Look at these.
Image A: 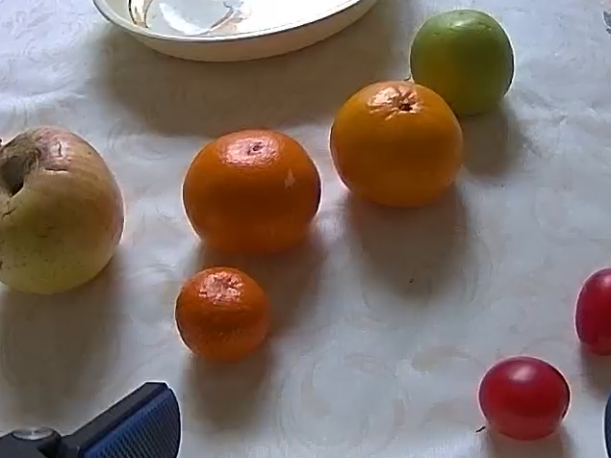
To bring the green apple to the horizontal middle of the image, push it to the left.
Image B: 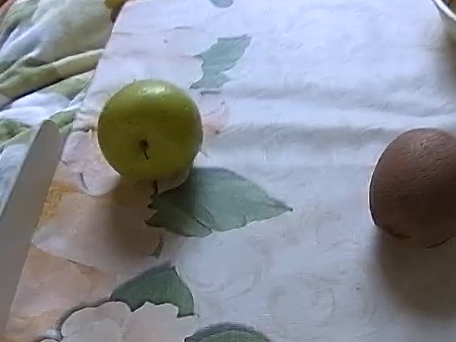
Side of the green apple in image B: left.
